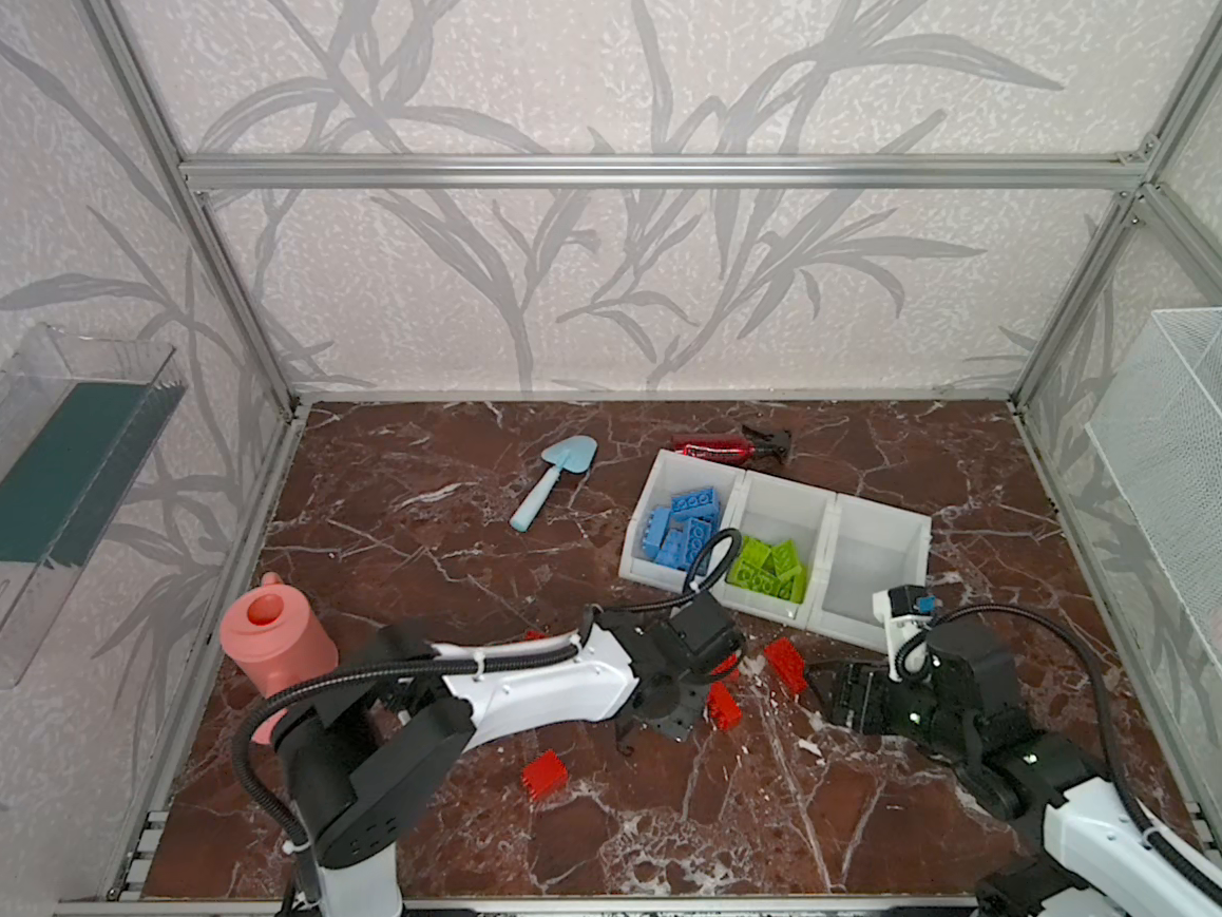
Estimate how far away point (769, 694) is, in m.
0.922
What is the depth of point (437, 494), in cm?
112.0
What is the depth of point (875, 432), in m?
1.188
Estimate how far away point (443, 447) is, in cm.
117.2
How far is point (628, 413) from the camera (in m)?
1.218
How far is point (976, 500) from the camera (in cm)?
110.6
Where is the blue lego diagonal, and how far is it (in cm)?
(654, 528), 104.2 cm
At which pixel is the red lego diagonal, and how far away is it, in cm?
(785, 657), 92.8 cm
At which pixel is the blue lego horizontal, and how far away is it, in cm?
(705, 502), 104.3 cm
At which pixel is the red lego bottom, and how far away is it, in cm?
(546, 775), 84.0 cm
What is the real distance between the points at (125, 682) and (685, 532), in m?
0.684
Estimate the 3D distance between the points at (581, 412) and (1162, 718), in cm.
86.7
